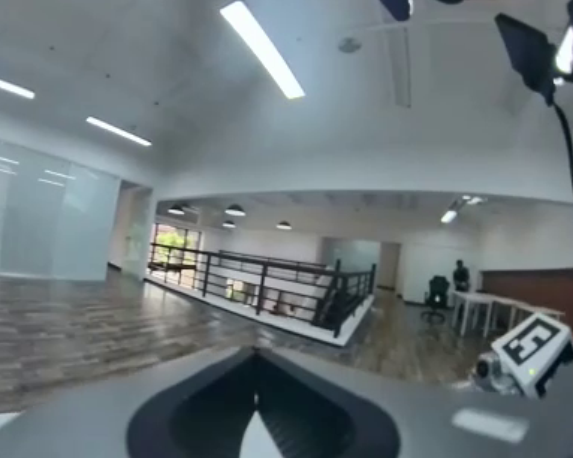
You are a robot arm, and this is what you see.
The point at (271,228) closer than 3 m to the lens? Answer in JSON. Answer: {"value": false}
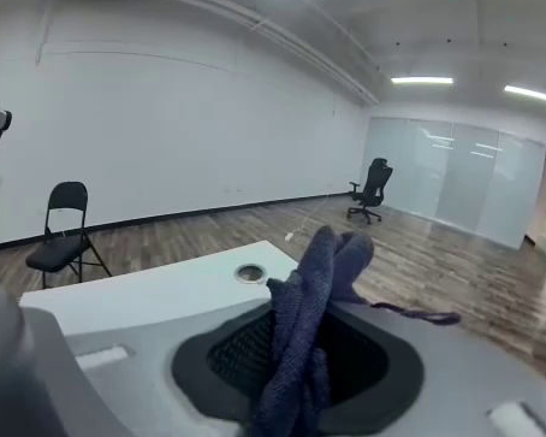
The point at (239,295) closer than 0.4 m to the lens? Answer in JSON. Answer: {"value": true}
